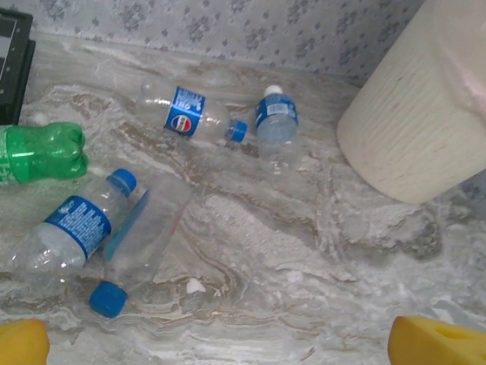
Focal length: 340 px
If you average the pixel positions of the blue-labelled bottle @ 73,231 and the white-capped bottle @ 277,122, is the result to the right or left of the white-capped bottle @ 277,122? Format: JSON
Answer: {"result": "left"}
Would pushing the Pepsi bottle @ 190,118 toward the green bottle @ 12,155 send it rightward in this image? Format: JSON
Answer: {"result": "no"}
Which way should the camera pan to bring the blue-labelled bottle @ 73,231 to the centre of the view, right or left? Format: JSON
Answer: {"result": "left"}
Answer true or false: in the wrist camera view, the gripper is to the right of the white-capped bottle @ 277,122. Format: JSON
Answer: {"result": "false"}
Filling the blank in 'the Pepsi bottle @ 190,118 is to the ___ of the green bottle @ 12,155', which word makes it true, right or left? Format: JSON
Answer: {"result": "right"}
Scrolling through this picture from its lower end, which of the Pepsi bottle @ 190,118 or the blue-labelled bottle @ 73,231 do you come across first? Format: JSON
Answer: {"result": "the blue-labelled bottle"}
